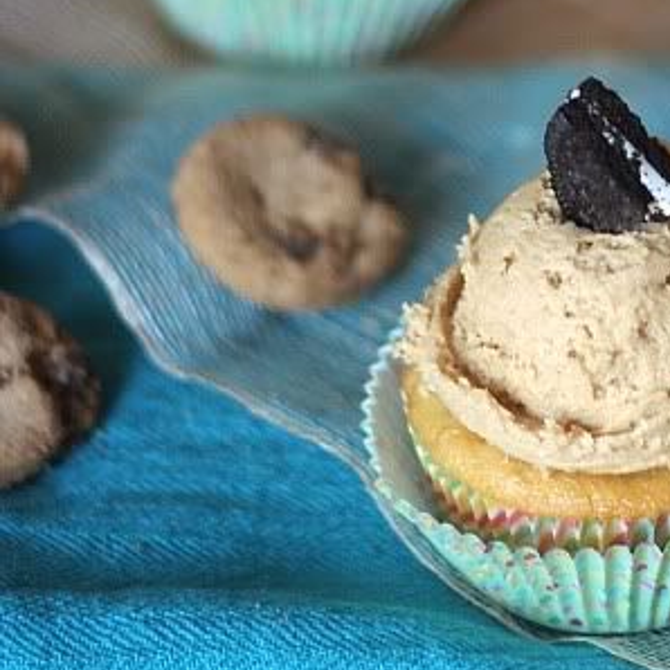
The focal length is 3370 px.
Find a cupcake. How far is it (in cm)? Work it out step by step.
Pixel: (610, 351)
Endpoints: (560, 545), (655, 140)
Apparent span = √((655 − 560)² + (545 − 140)²) = 416 px
Actual span ≈ 6.4 cm
Depth = focal length × actual span / apparent span = 3370 × 6.4 / 416 = 51.8 cm
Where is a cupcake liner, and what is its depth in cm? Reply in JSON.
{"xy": [605, 569], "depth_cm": 52.1}
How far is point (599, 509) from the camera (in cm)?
51.6
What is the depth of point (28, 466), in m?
0.555
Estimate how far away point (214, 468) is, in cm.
56.4
